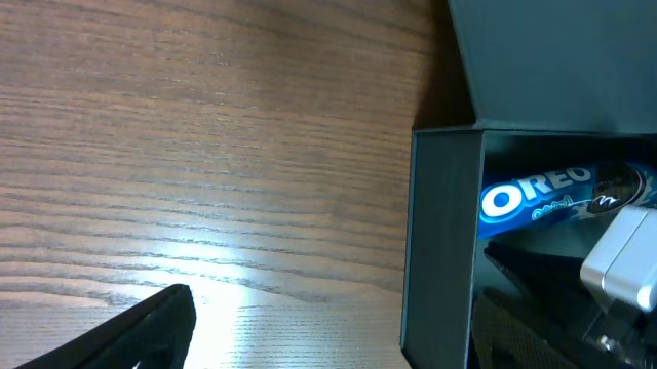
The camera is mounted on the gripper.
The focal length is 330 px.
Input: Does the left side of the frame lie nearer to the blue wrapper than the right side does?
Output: No
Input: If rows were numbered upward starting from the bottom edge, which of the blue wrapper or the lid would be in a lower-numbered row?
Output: The blue wrapper
